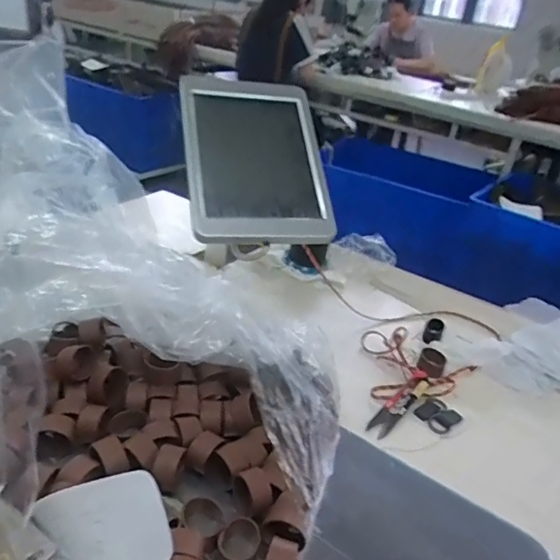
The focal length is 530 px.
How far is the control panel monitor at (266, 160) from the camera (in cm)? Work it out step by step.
Edges: (257, 82), (257, 244)
Real size ≈ 17.8 cm
Size in pixels = 244 - 82 = 162 px
Distance from the camera = focal length × real size / size in pixels = 530 × 17.8 / 162 = 58.2 cm
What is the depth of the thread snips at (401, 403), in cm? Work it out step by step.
Edges: (428, 379), (377, 437)
Real size ≈ 8.0 cm
Size in pixels = √((428 - 377)² + (437 - 379)²) = 77 px
Distance from the camera = focal length × real size / size in pixels = 530 × 8.0 / 77 = 55.1 cm
